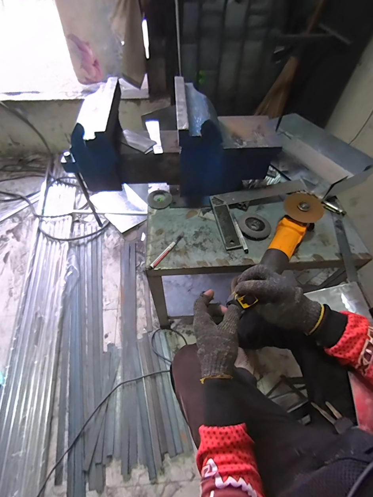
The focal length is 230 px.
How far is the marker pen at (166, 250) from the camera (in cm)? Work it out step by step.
Edges: (183, 234), (149, 269)
Real size across the line of sight ≈ 13.1 cm
Size in the image = √((183 − 149)² + (269 − 234)²) = 49 px
Depth = focal length × real size / size in the image = 230 × 13.1 / 49 = 61.5 cm
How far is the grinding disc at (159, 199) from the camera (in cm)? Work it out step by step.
Edges: (147, 199), (172, 199)
Real size across the line of sight ≈ 7.9 cm
Size in the image = 172 − 147 = 25 px
Depth = focal length × real size / size in the image = 230 × 7.9 / 25 = 72.7 cm
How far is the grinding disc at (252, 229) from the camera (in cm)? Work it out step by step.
Edges: (239, 227), (271, 227)
Real size across the line of sight ≈ 9.3 cm
Size in the image = 271 − 239 = 32 px
Depth = focal length × real size / size in the image = 230 × 9.3 / 32 = 66.8 cm
